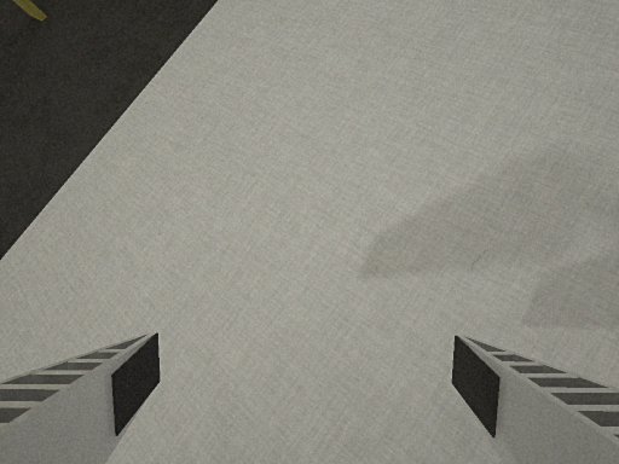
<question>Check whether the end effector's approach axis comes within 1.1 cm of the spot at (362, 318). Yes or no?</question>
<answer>No.</answer>
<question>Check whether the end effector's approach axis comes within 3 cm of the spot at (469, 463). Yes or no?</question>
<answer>No.</answer>
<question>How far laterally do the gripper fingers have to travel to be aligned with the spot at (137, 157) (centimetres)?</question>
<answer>11.4 cm left.</answer>
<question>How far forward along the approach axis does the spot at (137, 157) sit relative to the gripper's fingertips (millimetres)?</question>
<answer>127 mm.</answer>
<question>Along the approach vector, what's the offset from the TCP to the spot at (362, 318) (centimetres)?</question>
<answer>4.1 cm.</answer>
